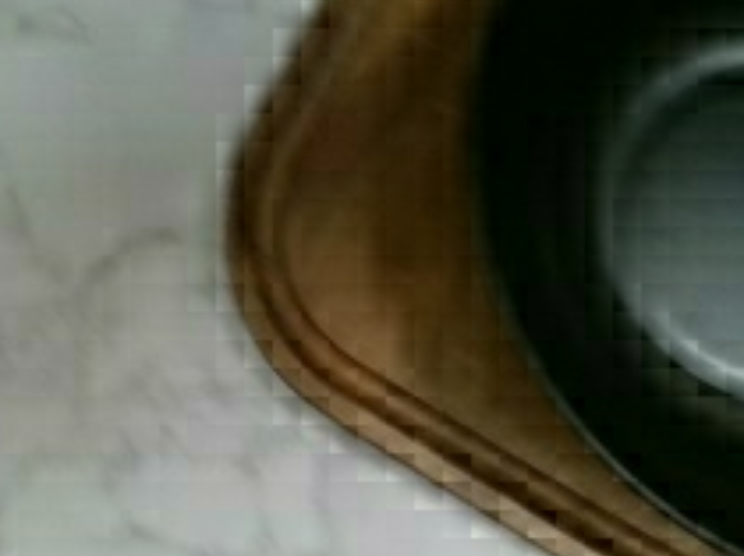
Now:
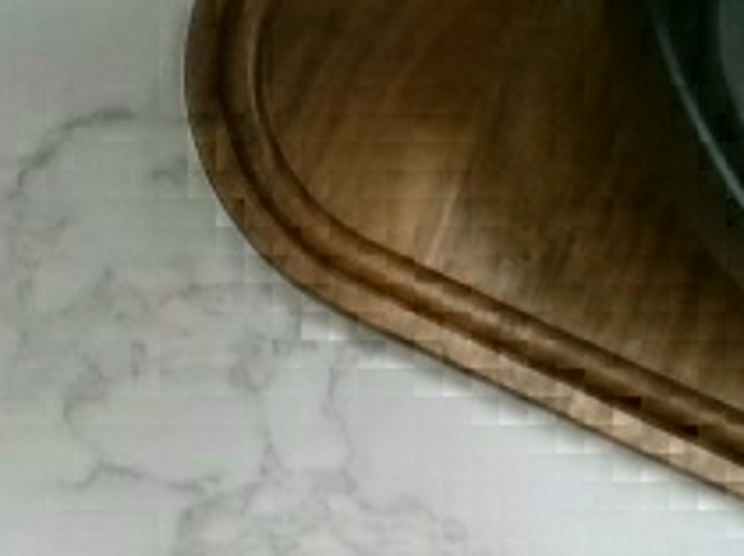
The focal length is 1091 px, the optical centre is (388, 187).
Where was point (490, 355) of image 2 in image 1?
[451, 469]
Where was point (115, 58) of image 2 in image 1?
[171, 191]
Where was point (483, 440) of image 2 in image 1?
[442, 537]
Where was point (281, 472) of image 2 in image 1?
[273, 549]
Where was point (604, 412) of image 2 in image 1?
[539, 524]
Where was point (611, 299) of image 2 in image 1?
[553, 429]
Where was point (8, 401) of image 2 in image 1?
[59, 466]
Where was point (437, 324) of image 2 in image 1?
[408, 437]
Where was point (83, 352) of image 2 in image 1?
[122, 431]
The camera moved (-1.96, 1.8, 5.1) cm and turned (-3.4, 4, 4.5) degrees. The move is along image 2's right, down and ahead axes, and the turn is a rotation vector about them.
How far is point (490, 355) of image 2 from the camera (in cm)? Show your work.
Same point in image 1: (451, 469)
Lens distortion: small
With the camera's turn undone = (451, 469) rotated by (3.4, -4, -4.5) degrees = (394, 398)
Parallax in x = 394 - 490 = -96 px
Pixels from centre = 394 - 388 = 6 px
Depth = (focal length * move right - pixels from centre * move ahead) / parallax = (1091 * (-1.96) - 6 * 5.1) / (-96) = (-2138.36 - 30.6) / (-96) = -2168.96 / (-96) = 22.6 cm
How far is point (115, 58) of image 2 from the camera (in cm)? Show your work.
Same point in image 1: (171, 191)
Lens distortion: small
With the camera's turn undone = (171, 191) rotated by (3.4, -4, -4.5) degrees = (89, 146)
Parallax in y = 146 - 58 = 88 px
Pixels from centre = 146 - 187 = -41 px
Depth = (focal length * move down - pixels from centre * move ahead) / parallax = (1091 * 1.8 - (-41) * 5.1) / 88 = (1963.8 - (-209.1)) / 88 = 2172.9 / 88 = 24.7 cm
